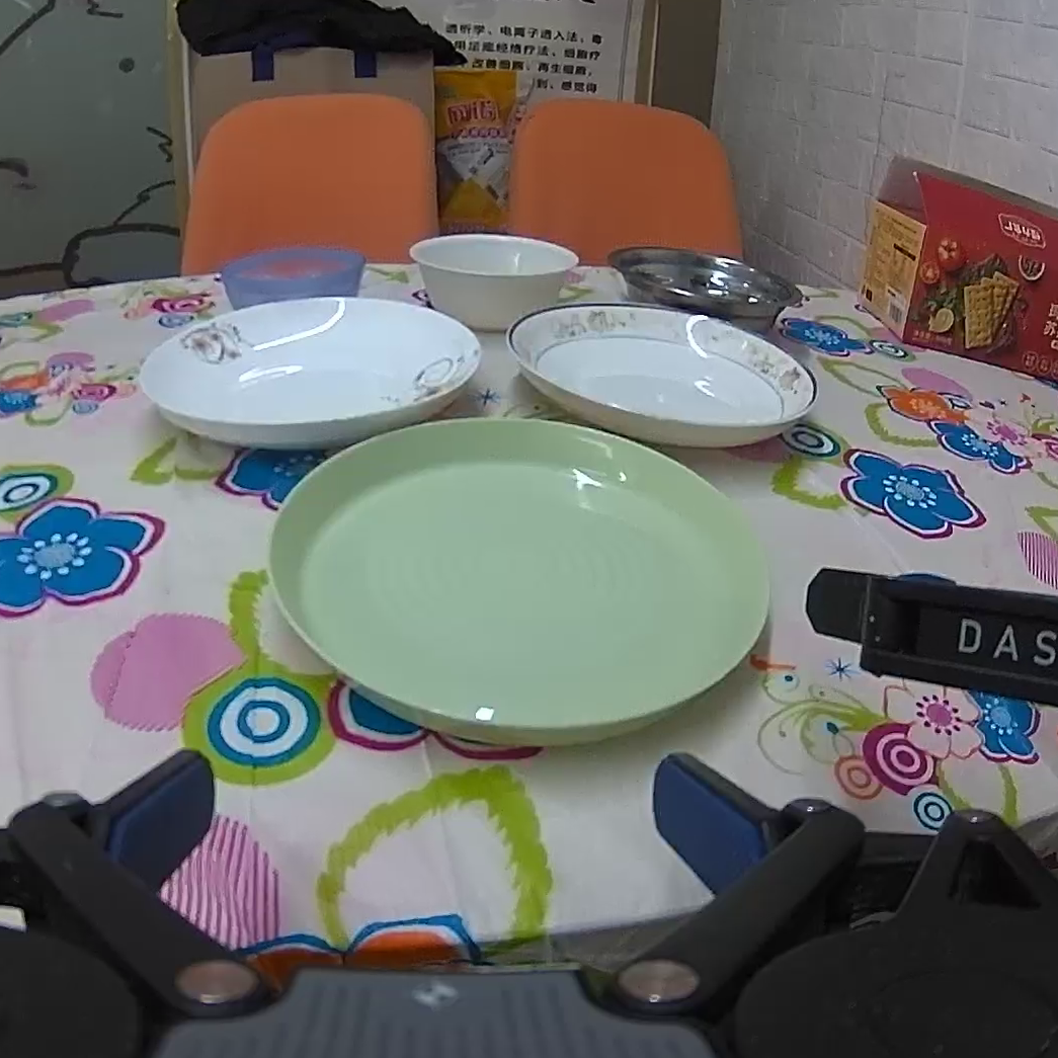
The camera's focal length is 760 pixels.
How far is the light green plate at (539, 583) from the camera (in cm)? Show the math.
True size ≈ 17.3 cm
Edge pixels: (273, 581), (767, 581)
Apparent size = 767 − 273 = 494 px
Distance from the camera = focal length × true size ÷ apparent size = 760 × 17.3 ÷ 494 = 26.6 cm
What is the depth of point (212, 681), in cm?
23.3
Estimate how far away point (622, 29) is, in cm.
117.0
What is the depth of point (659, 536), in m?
0.302
